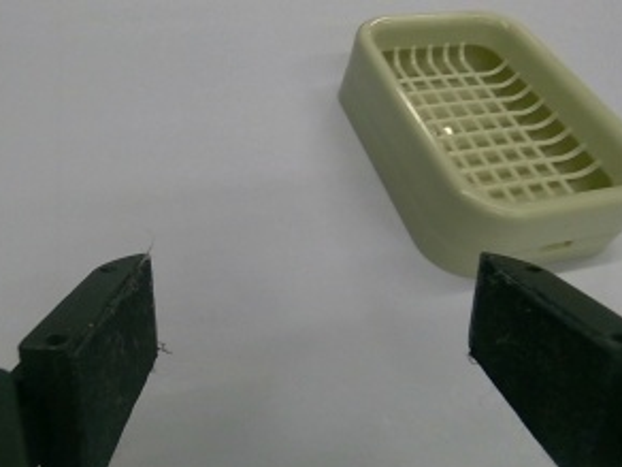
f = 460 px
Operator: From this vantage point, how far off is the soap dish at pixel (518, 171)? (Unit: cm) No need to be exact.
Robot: 19 centimetres.
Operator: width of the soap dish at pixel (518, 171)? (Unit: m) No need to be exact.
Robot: 0.13 metres.
